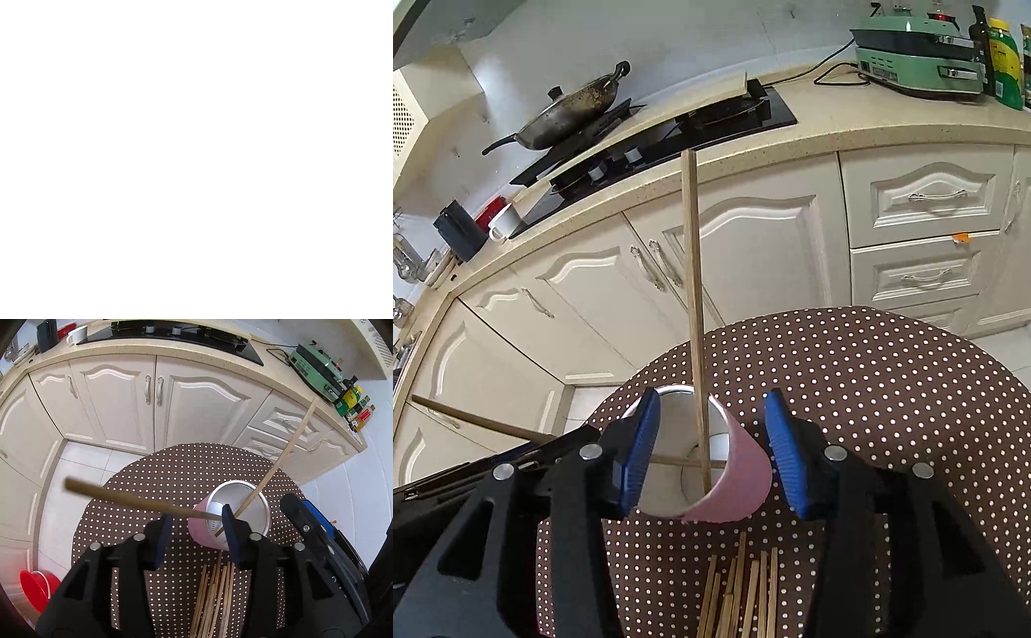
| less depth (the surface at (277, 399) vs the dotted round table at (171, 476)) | The dotted round table at (171, 476). |
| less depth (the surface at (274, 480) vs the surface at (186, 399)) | The surface at (274, 480). |
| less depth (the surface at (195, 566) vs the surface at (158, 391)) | The surface at (195, 566). |
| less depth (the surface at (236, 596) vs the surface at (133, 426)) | The surface at (236, 596). |
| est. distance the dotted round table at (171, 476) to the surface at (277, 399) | 46.6 cm. |
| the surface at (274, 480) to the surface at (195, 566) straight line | 24.3 cm. |
